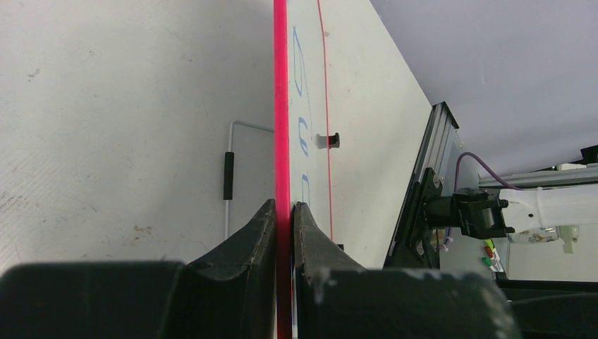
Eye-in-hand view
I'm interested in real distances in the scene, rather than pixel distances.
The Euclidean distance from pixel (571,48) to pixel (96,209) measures 80 centimetres.
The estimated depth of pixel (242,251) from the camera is 8 centimetres.
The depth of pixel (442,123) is 75 centimetres.
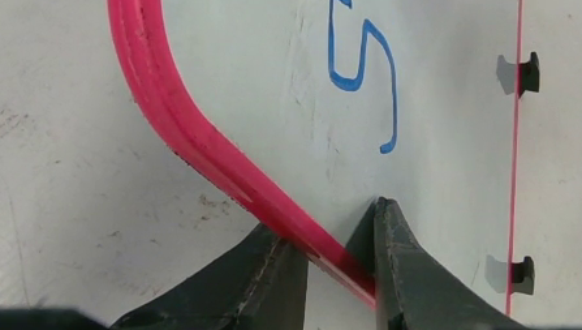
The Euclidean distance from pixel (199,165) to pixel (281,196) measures 2 centimetres.
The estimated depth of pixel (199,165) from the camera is 9 centimetres.
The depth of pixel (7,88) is 26 centimetres.
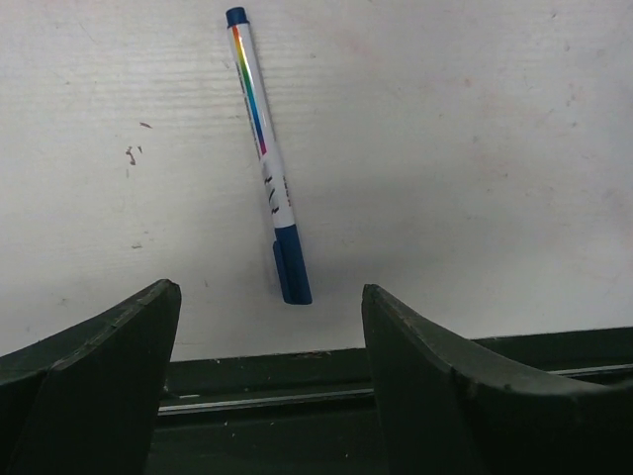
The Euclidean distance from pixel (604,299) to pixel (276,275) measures 18 centimetres.
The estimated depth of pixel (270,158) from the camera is 21 centimetres.
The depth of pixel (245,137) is 20 centimetres.
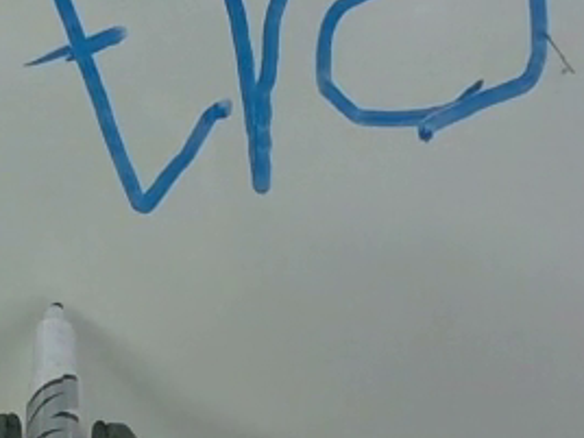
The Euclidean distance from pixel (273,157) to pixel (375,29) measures 3 centimetres.
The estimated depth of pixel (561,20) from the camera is 20 centimetres.
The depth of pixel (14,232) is 18 centimetres.
